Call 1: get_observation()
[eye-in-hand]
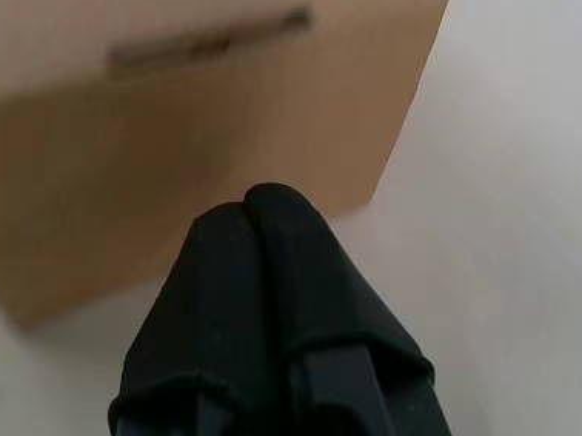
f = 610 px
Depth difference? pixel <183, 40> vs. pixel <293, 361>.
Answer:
0.026 meters.
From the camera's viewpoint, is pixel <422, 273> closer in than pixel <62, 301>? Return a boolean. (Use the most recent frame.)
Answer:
False
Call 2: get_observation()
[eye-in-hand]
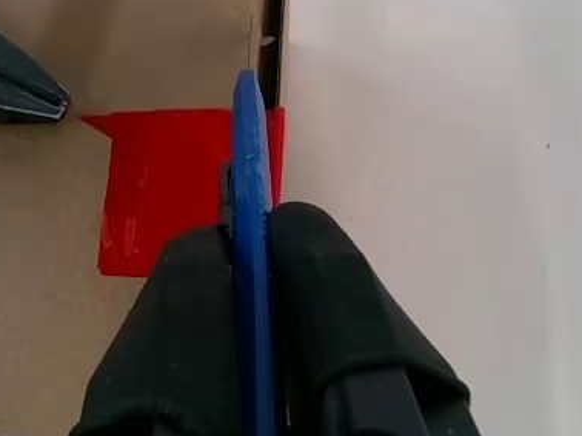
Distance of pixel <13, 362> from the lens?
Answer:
0.147 meters.
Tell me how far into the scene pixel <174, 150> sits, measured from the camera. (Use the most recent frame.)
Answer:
0.155 meters.
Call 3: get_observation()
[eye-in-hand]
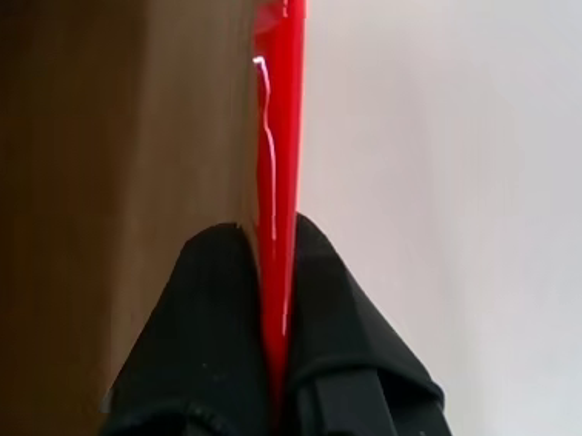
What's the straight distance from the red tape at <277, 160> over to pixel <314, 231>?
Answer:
0.018 meters.
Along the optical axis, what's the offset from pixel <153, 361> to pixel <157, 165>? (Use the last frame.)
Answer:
0.086 meters.
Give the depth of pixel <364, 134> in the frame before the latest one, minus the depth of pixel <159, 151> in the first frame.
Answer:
0.119 meters.
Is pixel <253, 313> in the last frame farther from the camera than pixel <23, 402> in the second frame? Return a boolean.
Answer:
False
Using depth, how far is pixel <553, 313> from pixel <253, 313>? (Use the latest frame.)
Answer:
0.144 meters.
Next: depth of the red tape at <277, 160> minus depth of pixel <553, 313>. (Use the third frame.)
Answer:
-0.118 meters.
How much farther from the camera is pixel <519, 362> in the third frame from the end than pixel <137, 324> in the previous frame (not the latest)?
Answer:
0.066 meters.
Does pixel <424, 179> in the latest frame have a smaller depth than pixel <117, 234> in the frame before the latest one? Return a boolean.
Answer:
False
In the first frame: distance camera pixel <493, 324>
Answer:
0.137 meters.
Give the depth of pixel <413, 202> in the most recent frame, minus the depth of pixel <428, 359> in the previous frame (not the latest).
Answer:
0.121 meters.
